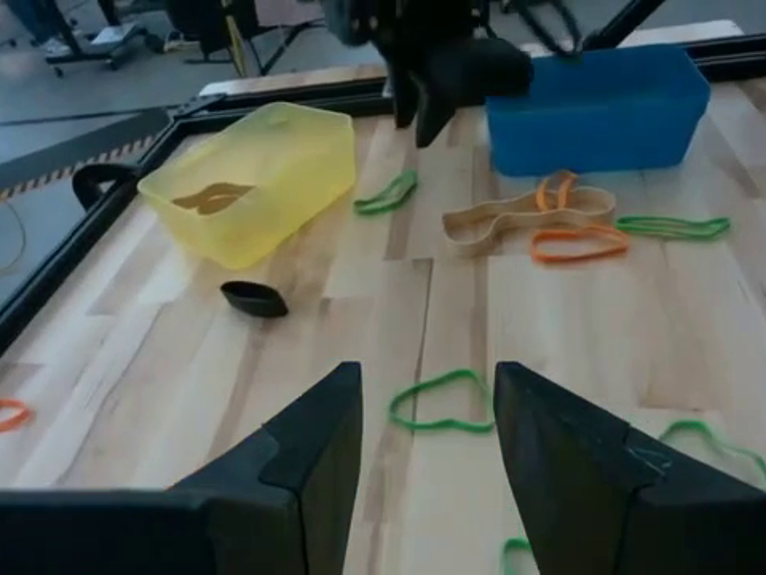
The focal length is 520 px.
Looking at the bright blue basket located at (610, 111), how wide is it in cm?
17.9
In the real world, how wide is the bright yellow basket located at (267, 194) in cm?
19.9
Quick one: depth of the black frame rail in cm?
56.4
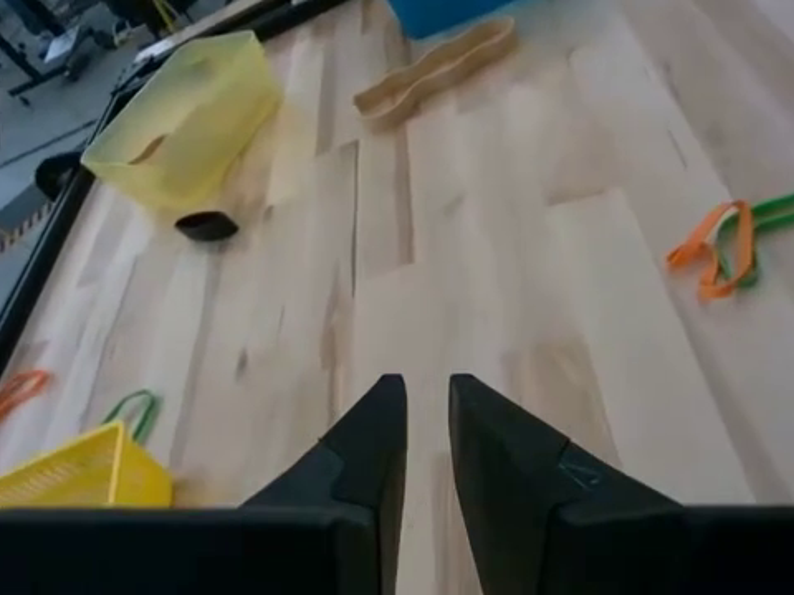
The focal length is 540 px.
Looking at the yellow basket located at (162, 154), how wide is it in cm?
19.2
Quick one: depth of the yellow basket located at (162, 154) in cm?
47.2
